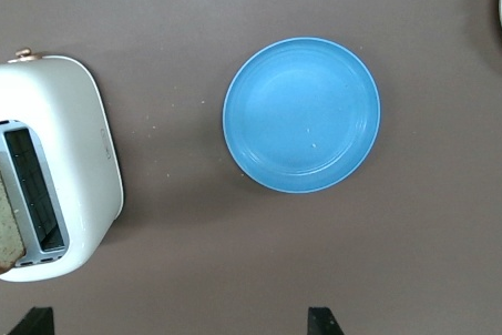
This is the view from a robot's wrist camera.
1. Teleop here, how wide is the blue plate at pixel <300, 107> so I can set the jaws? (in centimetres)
The width of the blue plate at pixel <300, 107> is 19.7 cm.
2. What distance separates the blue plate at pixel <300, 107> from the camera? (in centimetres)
From the lens, the blue plate at pixel <300, 107> is about 55.1 cm away.
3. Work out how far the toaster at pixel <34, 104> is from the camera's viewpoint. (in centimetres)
The toaster at pixel <34, 104> has a depth from the camera of 40.1 cm.
